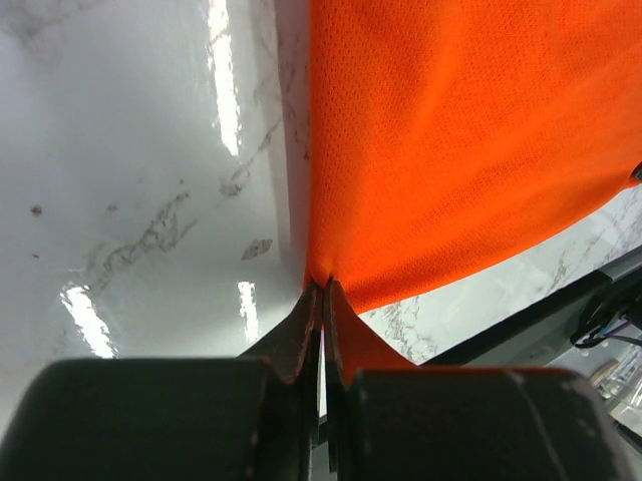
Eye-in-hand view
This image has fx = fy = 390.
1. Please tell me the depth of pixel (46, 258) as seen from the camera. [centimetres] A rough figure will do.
roughly 9cm
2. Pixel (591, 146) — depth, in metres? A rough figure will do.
roughly 0.19m
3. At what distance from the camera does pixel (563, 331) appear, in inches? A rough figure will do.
roughly 16in
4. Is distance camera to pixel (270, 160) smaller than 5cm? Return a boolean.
false
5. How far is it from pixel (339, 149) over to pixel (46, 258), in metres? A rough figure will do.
roughly 0.08m
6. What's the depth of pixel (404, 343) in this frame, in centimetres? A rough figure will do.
roughly 23cm
